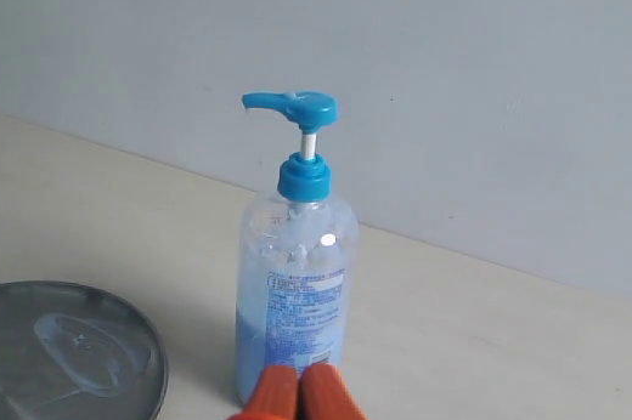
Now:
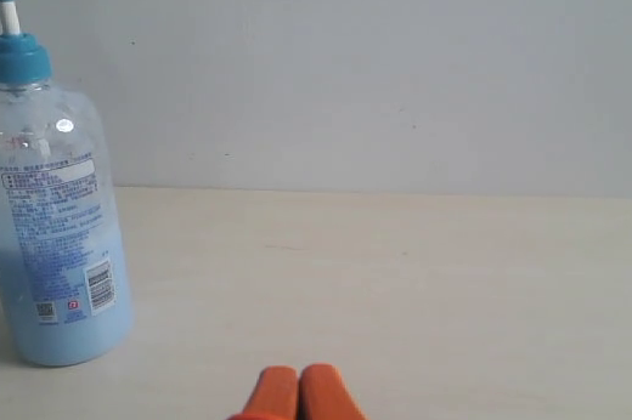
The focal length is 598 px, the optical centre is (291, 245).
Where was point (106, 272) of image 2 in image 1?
[326, 358]
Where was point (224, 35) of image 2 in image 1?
[483, 111]
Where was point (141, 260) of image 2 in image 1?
[349, 316]
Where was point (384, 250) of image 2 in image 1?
[594, 377]
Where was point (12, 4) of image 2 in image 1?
[314, 136]
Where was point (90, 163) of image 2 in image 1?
[341, 276]
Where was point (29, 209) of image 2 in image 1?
[282, 306]
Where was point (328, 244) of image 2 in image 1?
[534, 350]
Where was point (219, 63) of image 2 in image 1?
[469, 135]
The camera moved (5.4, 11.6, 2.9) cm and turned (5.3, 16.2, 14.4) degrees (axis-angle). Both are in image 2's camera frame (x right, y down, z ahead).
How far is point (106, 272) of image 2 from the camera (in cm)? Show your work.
In image 1: (326, 358)
Lens distortion: small
With the camera's turn undone = (326, 358) rotated by (-5.3, -16.2, -14.4) degrees = (191, 428)
Shift in y = 428 - 272 = 156 px
Pixels from centre = 428 - 245 = 183 px
Depth = (focal length * move down - pixels from centre * move ahead) / shift = (598 * 11.6 - 183 * 2.9) / 156 = (6936.8 - 530.7) / 156 = 6406.1 / 156 = 41.1 cm
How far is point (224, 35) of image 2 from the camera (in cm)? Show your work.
In image 1: (483, 111)
Lens distortion: small
With the camera's turn undone = (483, 111) rotated by (-5.3, -16.2, -14.4) degrees = (278, 152)
Shift in y = 152 - 35 = 117 px
Pixels from centre = 152 - 245 = -93 px
Depth = (focal length * move down - pixels from centre * move ahead) / shift = (598 * 11.6 - (-93) * 2.9) / 117 = (6936.8 - (-269.7)) / 117 = 7206.5 / 117 = 61.6 cm
